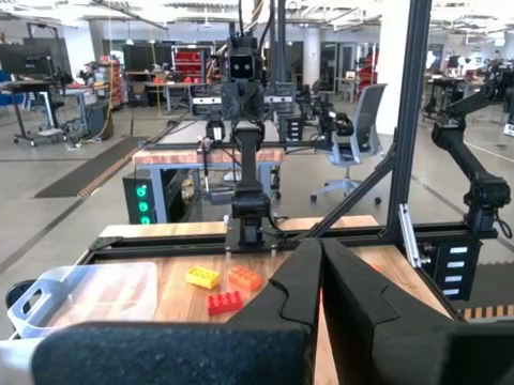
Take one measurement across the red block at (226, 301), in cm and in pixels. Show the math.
True size: about 6.2 cm
Edge pixels: (206, 306), (241, 299)
Size in the image = sqrt((241 - 206)^2 + (306 - 299)^2) = 36 px
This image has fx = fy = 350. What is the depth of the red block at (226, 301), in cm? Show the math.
Depth = focal length * true size / size in the image = 350 * 6.2 / 36 = 60.3 cm
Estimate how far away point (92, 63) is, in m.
4.937
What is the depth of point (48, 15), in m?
4.802
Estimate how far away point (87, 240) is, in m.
2.579
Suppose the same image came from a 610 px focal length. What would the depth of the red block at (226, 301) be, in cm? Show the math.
Depth = focal length * true size / size in the image = 610 * 6.2 / 36 = 105.1 cm
